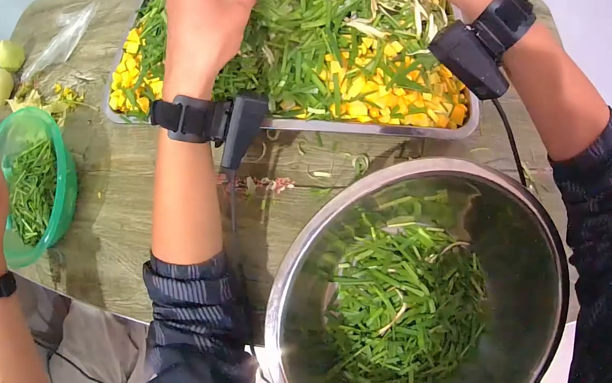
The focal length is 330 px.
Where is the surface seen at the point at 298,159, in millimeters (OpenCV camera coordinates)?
(-10, -39, 396)

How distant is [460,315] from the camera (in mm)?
336

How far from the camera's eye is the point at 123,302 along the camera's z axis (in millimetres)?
378

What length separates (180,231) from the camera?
0.27 m

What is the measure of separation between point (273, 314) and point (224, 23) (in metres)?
0.24

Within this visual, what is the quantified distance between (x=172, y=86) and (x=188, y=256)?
0.487 ft

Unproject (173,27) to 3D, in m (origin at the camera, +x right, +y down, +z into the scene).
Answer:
(-0.111, -0.133, 0.228)

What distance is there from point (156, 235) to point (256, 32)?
24.3 cm

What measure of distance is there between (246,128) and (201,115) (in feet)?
0.15

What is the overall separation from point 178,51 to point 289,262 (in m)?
0.19

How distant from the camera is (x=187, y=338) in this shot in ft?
0.87

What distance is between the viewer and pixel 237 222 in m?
0.38

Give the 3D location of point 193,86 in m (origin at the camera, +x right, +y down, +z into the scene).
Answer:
(-0.088, -0.080, 0.233)

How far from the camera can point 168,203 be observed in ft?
0.87

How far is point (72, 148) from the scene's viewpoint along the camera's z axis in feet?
1.35

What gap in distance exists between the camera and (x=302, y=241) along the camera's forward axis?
267mm

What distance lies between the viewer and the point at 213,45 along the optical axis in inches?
8.95
